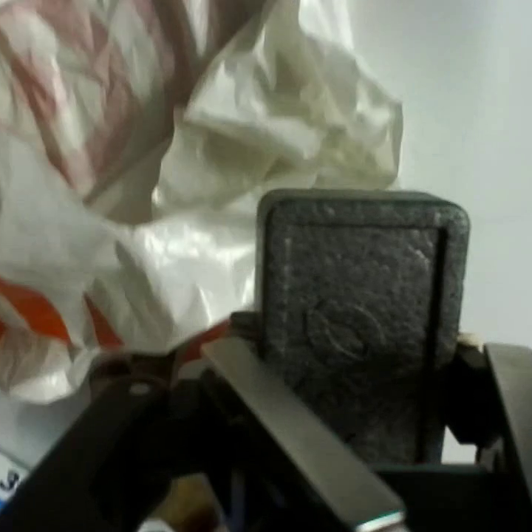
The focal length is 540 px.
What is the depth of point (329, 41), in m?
0.280
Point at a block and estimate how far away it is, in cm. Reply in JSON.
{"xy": [363, 269], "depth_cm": 12.2}
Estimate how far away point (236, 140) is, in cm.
32.2
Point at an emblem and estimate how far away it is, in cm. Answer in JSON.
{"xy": [345, 329], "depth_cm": 12.4}
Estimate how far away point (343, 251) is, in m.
0.120
